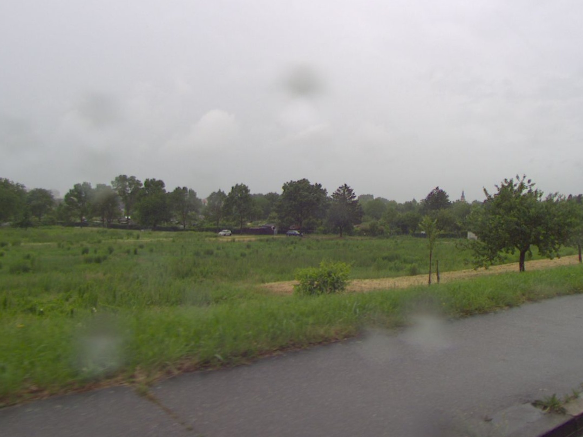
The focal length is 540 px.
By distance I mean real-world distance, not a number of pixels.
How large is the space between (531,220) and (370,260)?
17864mm

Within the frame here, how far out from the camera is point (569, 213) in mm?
33322

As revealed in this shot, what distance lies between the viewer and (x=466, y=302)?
7.50 meters

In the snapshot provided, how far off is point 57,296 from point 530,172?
96.1ft

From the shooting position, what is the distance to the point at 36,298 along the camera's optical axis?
80.9 ft

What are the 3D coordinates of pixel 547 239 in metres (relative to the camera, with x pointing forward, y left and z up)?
(33.47, -15.75, -1.26)

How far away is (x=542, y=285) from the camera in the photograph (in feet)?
30.2

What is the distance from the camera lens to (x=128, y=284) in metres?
27.0

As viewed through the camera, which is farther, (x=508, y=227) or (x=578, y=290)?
(x=508, y=227)

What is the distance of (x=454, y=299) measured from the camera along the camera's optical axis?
742 centimetres

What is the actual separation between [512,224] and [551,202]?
8.71 ft

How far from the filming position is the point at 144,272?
34.7 metres

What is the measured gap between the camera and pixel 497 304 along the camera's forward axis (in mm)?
7764

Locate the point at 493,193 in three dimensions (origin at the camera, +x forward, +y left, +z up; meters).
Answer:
(36.72, -13.64, 1.59)

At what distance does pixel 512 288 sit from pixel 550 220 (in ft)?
92.5

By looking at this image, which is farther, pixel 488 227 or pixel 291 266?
pixel 291 266

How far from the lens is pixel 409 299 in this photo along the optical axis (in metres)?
7.16

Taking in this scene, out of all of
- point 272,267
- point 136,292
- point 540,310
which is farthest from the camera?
point 272,267

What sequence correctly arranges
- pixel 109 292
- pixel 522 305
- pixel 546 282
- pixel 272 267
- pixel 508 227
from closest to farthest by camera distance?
pixel 522 305
pixel 546 282
pixel 109 292
pixel 508 227
pixel 272 267

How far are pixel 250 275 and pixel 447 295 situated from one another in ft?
94.2

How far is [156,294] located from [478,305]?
17832mm

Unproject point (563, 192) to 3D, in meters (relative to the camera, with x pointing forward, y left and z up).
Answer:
(34.64, -17.32, 1.56)

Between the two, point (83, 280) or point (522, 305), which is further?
point (83, 280)
